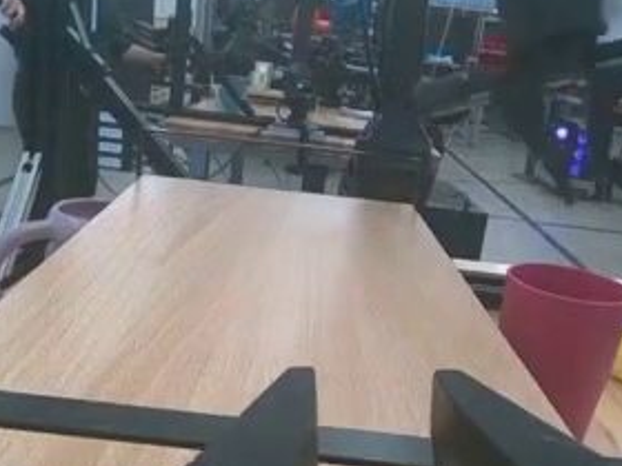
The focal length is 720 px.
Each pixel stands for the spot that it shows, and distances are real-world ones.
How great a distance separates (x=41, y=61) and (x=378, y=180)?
0.362 meters

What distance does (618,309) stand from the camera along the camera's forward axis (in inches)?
17.07

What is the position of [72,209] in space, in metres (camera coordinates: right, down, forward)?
(-0.188, -0.018, 0.575)

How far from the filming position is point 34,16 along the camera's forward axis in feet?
2.415

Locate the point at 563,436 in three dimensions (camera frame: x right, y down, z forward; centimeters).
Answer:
(2.9, 2.3, 8.4)

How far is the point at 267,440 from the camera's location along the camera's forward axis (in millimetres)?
82

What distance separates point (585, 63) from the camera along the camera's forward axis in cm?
46.5

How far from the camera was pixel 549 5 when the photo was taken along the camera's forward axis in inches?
18.33

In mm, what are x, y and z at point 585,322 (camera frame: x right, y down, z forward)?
(160, 53, 433)

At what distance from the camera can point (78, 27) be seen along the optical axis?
0.763 metres

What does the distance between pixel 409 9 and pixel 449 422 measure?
0.691m

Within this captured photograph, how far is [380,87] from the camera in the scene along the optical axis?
0.745m

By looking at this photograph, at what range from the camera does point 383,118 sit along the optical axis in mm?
743

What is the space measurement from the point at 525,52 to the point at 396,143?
0.895 feet

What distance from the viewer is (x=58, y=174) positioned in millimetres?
800
